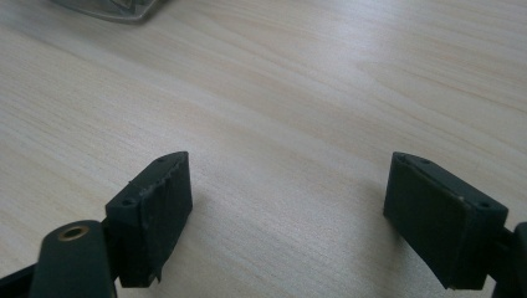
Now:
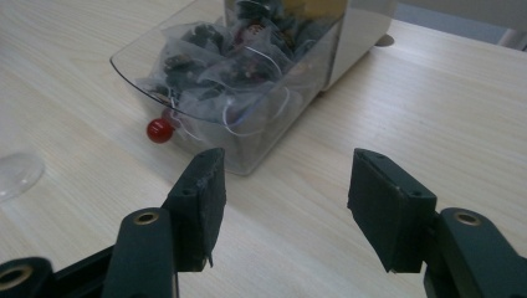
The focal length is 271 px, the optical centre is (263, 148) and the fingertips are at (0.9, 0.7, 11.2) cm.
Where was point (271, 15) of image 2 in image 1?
out of view
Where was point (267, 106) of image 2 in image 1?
out of view
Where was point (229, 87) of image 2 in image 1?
out of view
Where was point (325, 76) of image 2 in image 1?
out of view
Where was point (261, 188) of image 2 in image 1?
[161, 34]
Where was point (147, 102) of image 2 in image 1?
out of view
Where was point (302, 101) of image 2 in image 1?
out of view
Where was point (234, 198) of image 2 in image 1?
[124, 47]
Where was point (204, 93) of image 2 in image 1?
out of view
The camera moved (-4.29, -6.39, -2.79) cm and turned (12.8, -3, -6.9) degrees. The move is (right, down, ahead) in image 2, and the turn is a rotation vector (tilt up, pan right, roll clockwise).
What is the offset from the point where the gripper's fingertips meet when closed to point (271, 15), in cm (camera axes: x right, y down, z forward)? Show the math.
Same point in image 1: out of view, so can't triangulate
Depth by eye: about 23.9 cm
Right of the camera = (x - centre x) * depth / focal length = (271 - 263) * 23.9 / 271 = 0.7 cm
Down from the camera = (y - centre y) * depth / focal length = (15 - 148) * 23.9 / 271 = -11.7 cm
Offset = (right, down, depth) - fingertips = (0.7, -11.7, 23.9) - (0.9, 0.7, 11.2) = (-0.2, -12.4, 12.7) cm
Would closing now pinch that exact spot? no
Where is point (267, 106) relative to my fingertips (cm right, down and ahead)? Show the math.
Same point in image 1: out of view, so can't triangulate
Depth by eye: about 17.0 cm
Right of the camera = (x - centre x) * depth / focal length = (267 - 263) * 17.0 / 271 = 0.3 cm
Down from the camera = (y - centre y) * depth / focal length = (106 - 148) * 17.0 / 271 = -2.6 cm
Offset = (right, down, depth) - fingertips = (0.3, -2.6, 17.0) - (0.9, 0.7, 11.2) = (-0.6, -3.3, 5.8) cm
Would closing now pinch that exact spot? no
